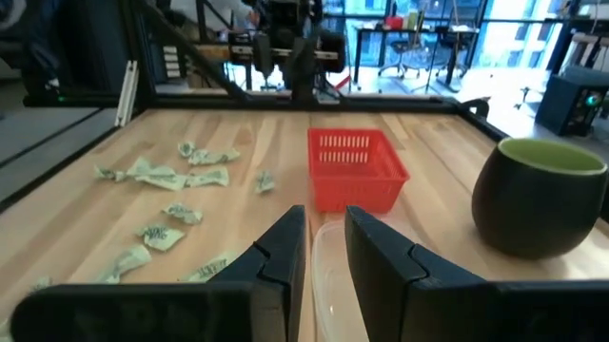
Q1. Along the approach direction, how far is the red basket near (x=357, y=169) past the fingertips?
A1. 34.6 centimetres.

Q2. How much reach is still needed along the approach axis to get level with the dark green cup near (x=541, y=194)?
A2. Approx. 14.8 centimetres.

Q3. You're trying to reach the dark green cup near (x=541, y=194). Move left or right?
A3. Confirmed: right.

Q4. Please say whether the red basket near (x=357, y=169) lies to the right of the robot's hand. Reply YES or NO.
A4. YES.

